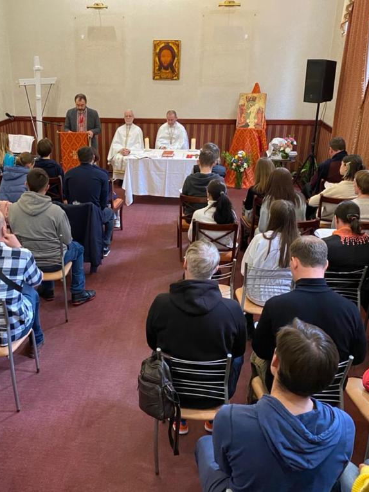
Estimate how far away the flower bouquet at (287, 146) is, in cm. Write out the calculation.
Opposite edges: (288, 136), (287, 159)
True span ≈ 35.8 cm
Span in pixels = sqrt((288 - 287)^2 + (159 - 136)^2) = 23 px
Focal length ≈ 480 px
Distance from the camera = focal length * true span / span in pixels = 480 * 35.8 / 23 = 747.1 cm
